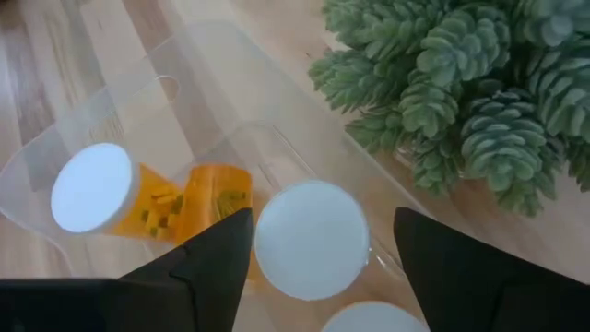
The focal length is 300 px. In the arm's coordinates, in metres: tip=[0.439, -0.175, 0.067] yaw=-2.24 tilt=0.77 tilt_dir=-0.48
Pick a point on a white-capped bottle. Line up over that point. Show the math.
White-capped bottle: at (312, 240)
Going straight down, the gripper lands at: (326, 221)
Offset right in the image ~ -0.006 m
Offset up in the image ~ -0.007 m
Image right, in the arm's axes = (cos(yaw), sin(yaw)) = (cos(-2.24), sin(-2.24)) = (-0.620, -0.784)
Image up, in the arm's axes = (-sin(yaw), cos(yaw)) = (0.784, -0.620)
Move = offset right * image right + offset up * image up = -0.006 * (-0.620, -0.784) + (-0.007) * (0.784, -0.620) = (-0.002, 0.009) m
Target = tip + move = (0.439, -0.175) + (-0.002, 0.009) = (0.437, -0.166) m
Length of the move = sqrt((-0.002)**2 + 0.009**2) = 0.009 m
Lined up already (within 0.02 m)? 0.009 < 0.02, so yes
